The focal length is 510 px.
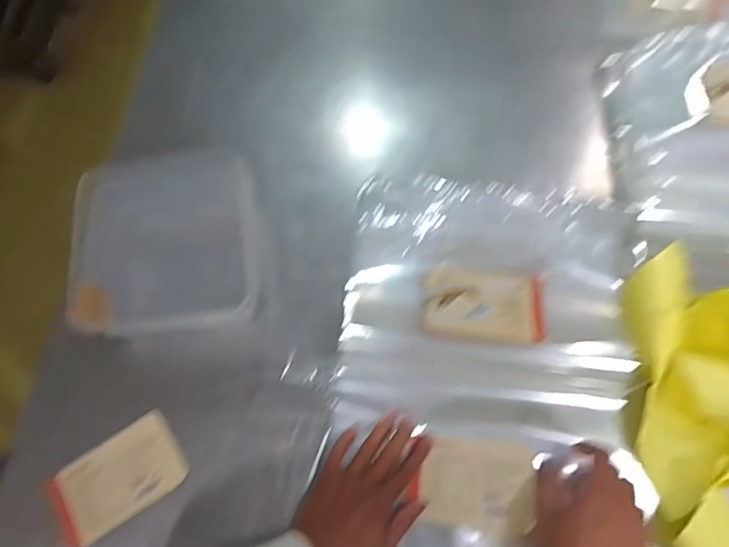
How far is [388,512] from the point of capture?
0.506 meters

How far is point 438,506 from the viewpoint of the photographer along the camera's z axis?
1.697 ft

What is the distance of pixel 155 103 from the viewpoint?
0.724m

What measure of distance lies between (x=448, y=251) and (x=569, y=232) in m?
0.145

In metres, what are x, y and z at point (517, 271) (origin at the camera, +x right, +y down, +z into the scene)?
(0.186, -0.002, 0.618)

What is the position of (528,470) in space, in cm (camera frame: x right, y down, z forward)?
(17.1, 20.6, 52.8)

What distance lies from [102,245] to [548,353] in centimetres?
52.0

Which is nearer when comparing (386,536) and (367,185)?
(386,536)

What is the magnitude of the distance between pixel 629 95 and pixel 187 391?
27.06 inches

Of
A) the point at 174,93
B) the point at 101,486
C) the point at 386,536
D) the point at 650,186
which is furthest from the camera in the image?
the point at 174,93

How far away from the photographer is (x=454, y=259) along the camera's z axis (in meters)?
0.629

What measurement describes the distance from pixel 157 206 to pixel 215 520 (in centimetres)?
37.6

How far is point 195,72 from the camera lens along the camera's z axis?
771mm

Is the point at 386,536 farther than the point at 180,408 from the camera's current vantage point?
No

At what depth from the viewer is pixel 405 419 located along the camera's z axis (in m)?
0.558

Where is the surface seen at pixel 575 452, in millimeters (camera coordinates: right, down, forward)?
(220, 186, 528)

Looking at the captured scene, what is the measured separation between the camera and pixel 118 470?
0.557 m

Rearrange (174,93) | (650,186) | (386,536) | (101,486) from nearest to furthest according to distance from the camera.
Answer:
(386,536)
(101,486)
(650,186)
(174,93)

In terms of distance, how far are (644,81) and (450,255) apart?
363 mm

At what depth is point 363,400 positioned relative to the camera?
572 mm

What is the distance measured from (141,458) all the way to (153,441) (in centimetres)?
2.0

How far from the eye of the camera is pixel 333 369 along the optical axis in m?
0.581

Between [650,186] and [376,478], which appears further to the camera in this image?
[650,186]
